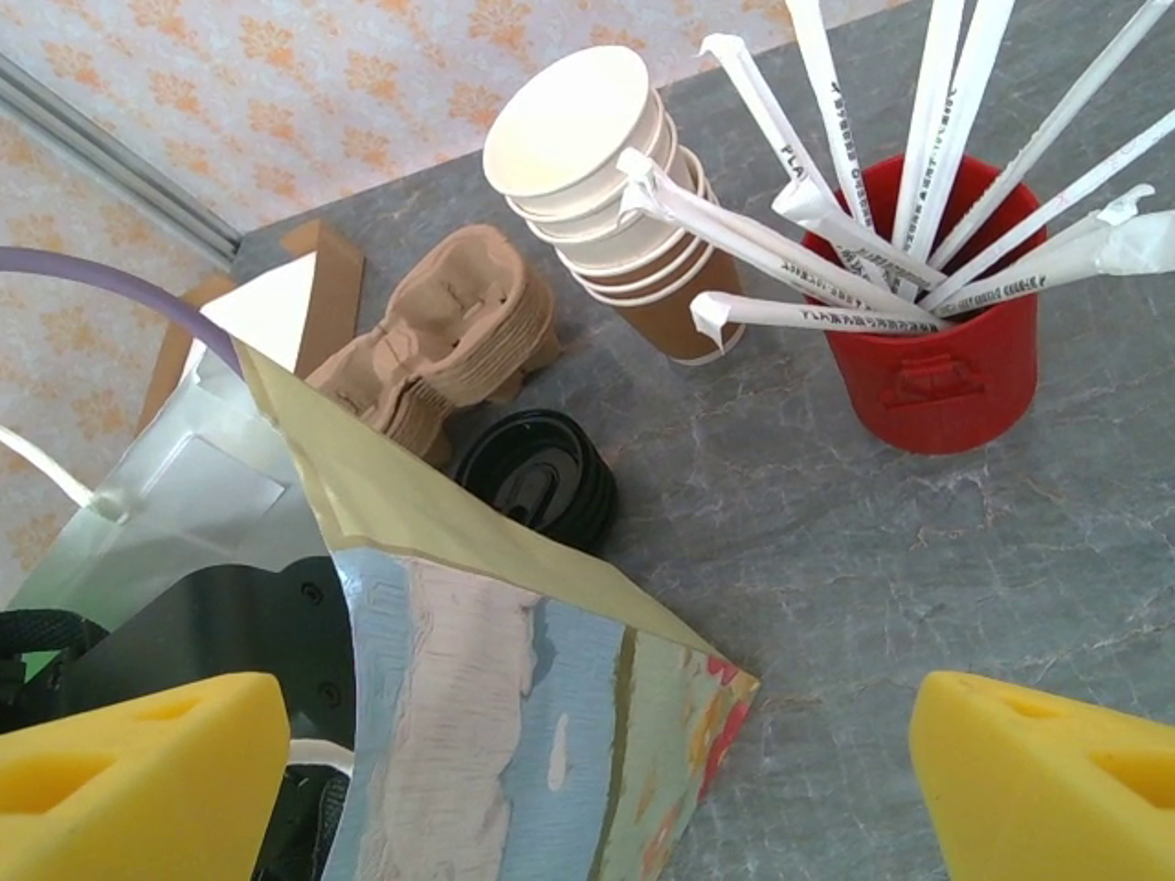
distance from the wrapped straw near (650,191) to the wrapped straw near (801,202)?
The wrapped straw near (650,191) and the wrapped straw near (801,202) sit about 6.6 centimeters from each other.
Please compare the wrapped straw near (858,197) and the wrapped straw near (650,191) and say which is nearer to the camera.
When the wrapped straw near (858,197) and the wrapped straw near (650,191) are compared by distance to the camera, the closer is the wrapped straw near (650,191).
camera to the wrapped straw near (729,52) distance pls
The camera is separated from the wrapped straw near (729,52) by 29.3 centimeters.
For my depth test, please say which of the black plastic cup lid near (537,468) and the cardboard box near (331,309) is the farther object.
Looking at the black plastic cup lid near (537,468) and the cardboard box near (331,309), the one further back is the cardboard box.
